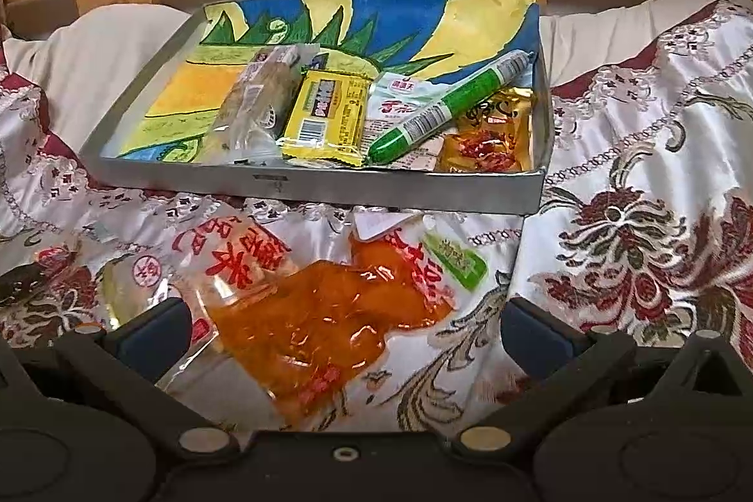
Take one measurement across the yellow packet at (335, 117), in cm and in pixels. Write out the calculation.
Actual size ≈ 5.0 cm
Edges: (292, 112), (364, 121)
Apparent size = √((364 - 292)² + (121 - 112)²) = 73 px
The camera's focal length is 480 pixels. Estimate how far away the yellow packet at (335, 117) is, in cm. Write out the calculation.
Depth = focal length · actual size / apparent size = 480 · 5.0 / 73 = 32.9 cm
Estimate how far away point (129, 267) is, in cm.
22.6
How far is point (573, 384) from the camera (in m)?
0.068
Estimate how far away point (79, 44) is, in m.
0.463
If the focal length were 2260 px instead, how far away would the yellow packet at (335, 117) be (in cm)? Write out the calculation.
Depth = focal length · actual size / apparent size = 2260 · 5.0 / 73 = 154.8 cm
